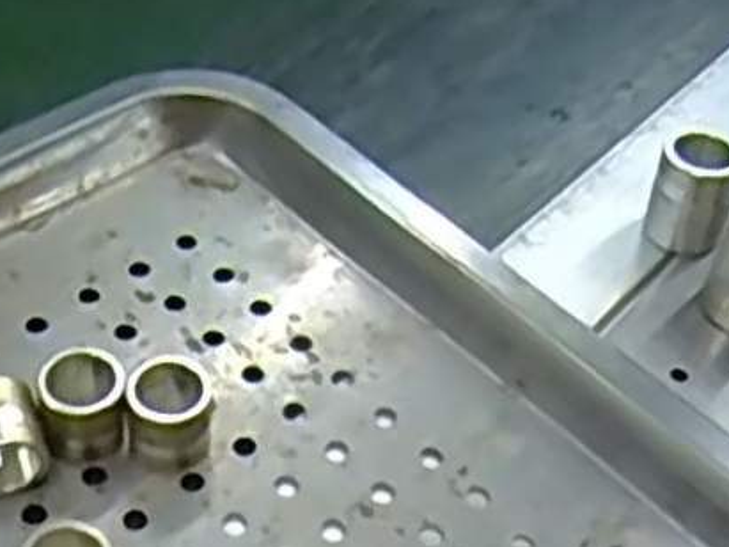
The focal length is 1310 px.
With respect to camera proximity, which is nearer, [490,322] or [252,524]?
[252,524]

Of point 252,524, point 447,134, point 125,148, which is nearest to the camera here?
point 252,524

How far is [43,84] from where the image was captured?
0.422 meters

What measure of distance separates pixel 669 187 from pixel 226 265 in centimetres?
13.0

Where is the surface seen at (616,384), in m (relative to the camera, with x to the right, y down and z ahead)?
(0.063, 0.028, 0.330)

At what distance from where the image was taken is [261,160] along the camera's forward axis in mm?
383

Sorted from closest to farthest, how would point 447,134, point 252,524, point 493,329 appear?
point 252,524
point 493,329
point 447,134

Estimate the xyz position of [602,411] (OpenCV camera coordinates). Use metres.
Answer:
(0.060, 0.035, 0.331)

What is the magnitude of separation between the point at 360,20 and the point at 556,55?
70 millimetres

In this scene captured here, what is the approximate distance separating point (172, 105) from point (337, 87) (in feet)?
0.250

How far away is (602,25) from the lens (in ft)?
1.587

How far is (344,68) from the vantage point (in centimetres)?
44.9

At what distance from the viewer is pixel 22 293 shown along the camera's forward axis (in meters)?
0.347

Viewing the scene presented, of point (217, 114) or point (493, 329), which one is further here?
point (217, 114)

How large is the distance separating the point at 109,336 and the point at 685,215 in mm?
169

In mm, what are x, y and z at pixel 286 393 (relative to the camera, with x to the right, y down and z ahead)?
(-20, 31, 334)

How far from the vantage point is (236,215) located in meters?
0.377

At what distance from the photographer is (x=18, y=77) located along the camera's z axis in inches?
16.72

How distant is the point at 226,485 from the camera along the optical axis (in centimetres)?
31.3

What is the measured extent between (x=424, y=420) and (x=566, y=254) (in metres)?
0.083

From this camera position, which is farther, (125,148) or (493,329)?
(125,148)

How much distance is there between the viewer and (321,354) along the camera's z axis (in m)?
0.344

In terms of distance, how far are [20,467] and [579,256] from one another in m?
0.178
